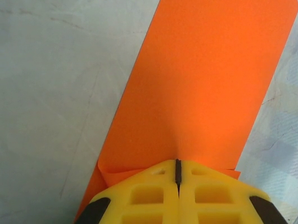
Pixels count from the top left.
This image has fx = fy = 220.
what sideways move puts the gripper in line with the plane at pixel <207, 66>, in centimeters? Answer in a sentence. With respect to the gripper tips, the lateral displacement of the plane at pixel <207, 66> is 1.2cm right.
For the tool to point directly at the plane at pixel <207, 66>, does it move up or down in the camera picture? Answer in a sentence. In the wrist camera image, pointing straight at the plane at pixel <207, 66> requires the gripper to move up.
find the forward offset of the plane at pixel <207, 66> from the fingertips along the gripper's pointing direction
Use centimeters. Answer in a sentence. Counting only the direction the gripper points, the plane at pixel <207, 66> is ahead of the jaw tips by 1.7cm.
